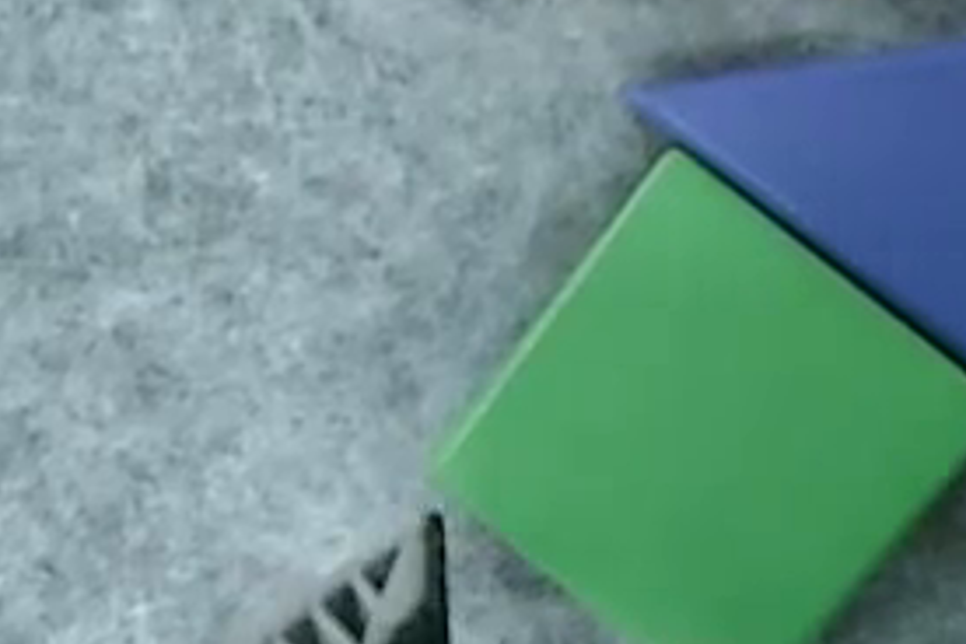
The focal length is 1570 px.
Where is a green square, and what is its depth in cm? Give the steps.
Location: (715, 428)
Opposite edges: (586, 607), (843, 275)
Apparent size = √((843 − 586)² + (607 − 275)²) = 420 px
True size ≈ 3.6 cm
Depth = focal length × true size / apparent size = 1570 × 3.6 / 420 = 13.5 cm
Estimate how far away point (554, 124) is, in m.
0.142
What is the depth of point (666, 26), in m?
0.140
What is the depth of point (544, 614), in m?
0.146
